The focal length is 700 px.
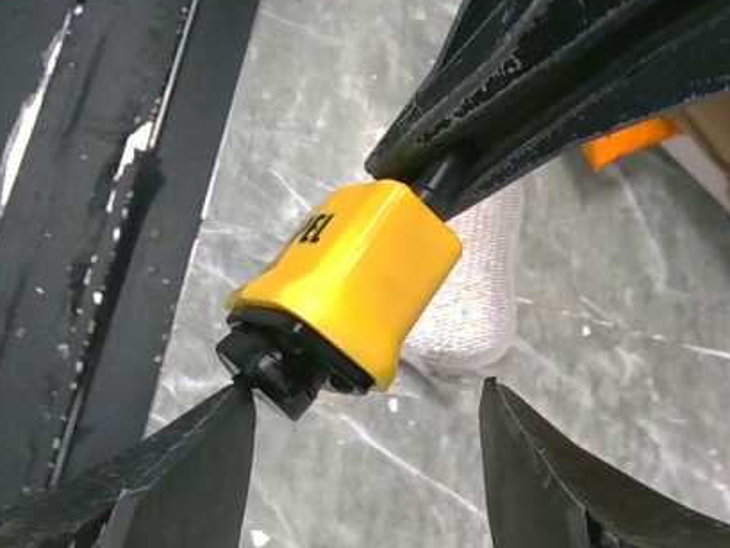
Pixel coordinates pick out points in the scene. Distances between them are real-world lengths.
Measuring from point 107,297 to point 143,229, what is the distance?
0.147ft

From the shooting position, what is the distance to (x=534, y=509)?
90mm

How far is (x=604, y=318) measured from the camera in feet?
1.526

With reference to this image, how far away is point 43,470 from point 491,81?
32.6 centimetres

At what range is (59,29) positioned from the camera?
42.2 cm

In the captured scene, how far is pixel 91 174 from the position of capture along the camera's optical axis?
0.407 meters

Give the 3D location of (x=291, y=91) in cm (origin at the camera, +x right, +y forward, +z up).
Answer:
(-4.6, 45.3, 11.5)

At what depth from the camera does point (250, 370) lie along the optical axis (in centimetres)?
13.2

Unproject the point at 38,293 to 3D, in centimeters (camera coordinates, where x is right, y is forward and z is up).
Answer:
(-17.6, 38.2, -1.1)

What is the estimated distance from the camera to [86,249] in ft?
1.299

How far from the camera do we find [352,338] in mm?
125

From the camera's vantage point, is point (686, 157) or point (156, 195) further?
point (686, 157)

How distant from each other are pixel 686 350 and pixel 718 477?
0.287ft

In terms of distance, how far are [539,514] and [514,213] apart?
38.2 cm

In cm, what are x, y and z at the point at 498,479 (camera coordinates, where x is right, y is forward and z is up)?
(2.3, 12.0, -3.6)

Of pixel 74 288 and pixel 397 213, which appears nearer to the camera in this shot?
pixel 397 213

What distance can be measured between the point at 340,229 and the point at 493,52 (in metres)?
0.044

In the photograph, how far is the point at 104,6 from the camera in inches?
17.12

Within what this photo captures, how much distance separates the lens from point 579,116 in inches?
5.25

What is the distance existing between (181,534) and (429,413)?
332 mm

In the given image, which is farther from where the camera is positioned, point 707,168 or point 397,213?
point 707,168

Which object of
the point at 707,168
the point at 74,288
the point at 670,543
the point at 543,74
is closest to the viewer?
the point at 670,543

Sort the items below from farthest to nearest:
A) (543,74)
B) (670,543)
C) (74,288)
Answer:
(74,288)
(543,74)
(670,543)
